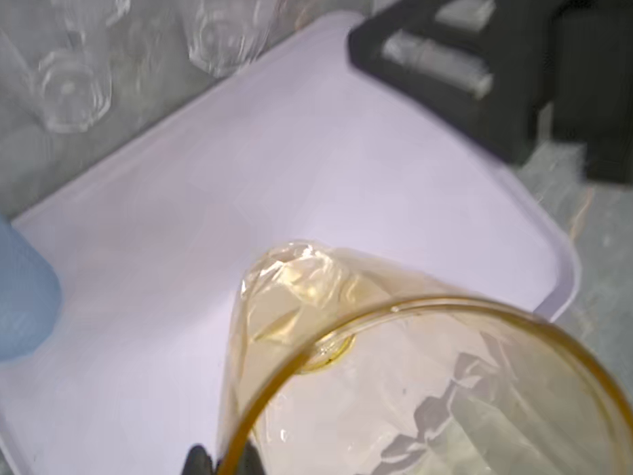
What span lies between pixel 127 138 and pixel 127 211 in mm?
56

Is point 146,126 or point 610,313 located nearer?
point 146,126

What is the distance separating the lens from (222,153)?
1.100 ft

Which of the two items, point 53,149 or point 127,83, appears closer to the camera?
point 53,149

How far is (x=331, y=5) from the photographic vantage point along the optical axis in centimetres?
39.4

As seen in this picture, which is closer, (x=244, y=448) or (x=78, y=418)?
(x=244, y=448)

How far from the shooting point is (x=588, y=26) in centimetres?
12.9

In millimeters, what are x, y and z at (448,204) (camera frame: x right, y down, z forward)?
(95, -25, 370)

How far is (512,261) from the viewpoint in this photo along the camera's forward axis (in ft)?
1.218

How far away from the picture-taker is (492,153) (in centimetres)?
16.6

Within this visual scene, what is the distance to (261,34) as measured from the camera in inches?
14.58

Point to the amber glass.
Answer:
[423, 426]

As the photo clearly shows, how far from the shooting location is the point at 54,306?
10.45 inches

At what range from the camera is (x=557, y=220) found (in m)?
0.391

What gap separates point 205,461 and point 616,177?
0.127 m

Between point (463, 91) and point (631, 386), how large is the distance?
294mm

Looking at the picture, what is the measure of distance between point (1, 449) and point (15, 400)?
2.6 cm

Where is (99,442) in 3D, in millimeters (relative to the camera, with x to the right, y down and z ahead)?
(-136, 119, 271)
